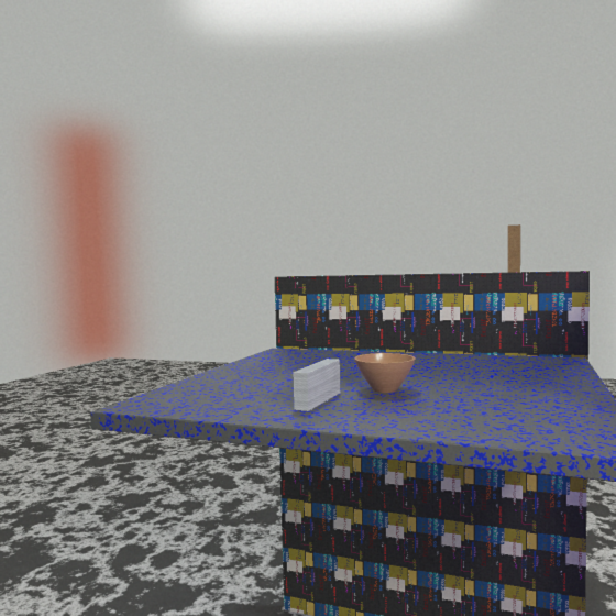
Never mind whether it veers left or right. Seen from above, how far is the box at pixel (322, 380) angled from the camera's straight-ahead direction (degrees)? 26
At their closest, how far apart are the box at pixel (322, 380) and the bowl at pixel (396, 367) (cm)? 3.1
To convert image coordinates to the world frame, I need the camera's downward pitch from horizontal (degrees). 4
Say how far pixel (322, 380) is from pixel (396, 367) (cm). 13.8
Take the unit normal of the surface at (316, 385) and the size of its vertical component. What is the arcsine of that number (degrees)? 0
